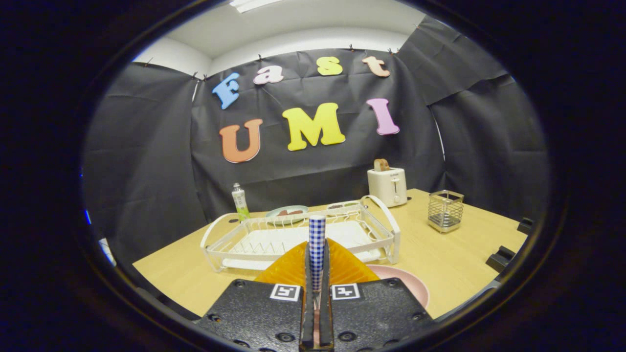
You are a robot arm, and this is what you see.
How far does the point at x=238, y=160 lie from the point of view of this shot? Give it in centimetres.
90.6 cm

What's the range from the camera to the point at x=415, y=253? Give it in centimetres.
24.3 cm

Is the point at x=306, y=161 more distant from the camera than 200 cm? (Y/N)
N

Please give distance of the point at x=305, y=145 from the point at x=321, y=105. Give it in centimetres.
32.7 cm

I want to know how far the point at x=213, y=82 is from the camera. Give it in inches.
32.9 in

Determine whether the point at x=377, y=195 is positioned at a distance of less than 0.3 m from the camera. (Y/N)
N

